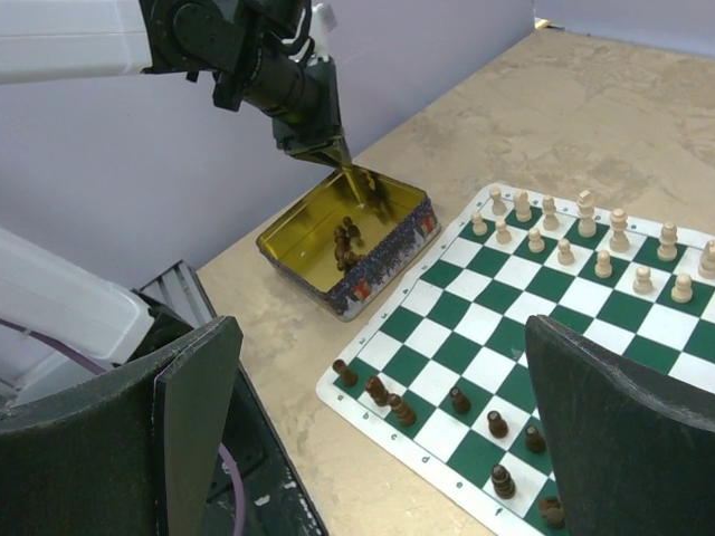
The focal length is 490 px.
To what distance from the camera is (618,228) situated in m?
0.447

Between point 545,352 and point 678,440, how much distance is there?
59mm

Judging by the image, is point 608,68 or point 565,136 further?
point 608,68

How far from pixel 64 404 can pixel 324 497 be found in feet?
1.268

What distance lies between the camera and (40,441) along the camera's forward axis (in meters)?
0.066

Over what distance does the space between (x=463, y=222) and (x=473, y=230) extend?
0.021 meters

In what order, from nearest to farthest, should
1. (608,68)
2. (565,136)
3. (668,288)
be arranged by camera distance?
(668,288), (565,136), (608,68)

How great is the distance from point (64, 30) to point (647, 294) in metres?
0.497

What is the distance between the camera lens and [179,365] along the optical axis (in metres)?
0.107

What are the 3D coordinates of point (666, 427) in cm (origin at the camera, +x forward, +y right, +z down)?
(7.1, 4.8, 2.5)

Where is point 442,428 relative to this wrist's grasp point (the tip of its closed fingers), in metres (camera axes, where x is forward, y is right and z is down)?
(0.271, 0.068, 0.123)

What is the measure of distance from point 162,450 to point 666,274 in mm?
464

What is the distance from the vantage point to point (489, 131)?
68.2 cm

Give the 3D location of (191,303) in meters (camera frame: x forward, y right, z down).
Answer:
(0.685, -0.228, 0.049)

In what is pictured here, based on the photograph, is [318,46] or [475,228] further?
[475,228]

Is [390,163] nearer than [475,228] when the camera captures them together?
No

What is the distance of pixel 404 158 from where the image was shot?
2.357 feet

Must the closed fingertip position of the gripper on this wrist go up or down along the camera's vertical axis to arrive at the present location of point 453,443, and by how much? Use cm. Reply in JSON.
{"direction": "down", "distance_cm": 13.3}

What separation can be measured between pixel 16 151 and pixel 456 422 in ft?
1.923

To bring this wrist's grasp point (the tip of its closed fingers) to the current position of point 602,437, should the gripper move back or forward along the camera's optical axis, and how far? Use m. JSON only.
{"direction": "back", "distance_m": 0.056}

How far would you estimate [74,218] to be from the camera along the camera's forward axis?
0.659m

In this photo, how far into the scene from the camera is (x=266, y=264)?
67.8 centimetres

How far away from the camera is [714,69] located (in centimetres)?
58.2

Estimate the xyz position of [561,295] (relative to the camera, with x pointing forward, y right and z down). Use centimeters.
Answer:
(45.8, 19.8, 2.7)

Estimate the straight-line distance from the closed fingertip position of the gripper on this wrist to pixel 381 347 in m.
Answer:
0.362

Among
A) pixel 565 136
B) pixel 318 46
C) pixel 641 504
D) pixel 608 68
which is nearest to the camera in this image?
pixel 641 504

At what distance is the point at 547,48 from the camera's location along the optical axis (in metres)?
0.766
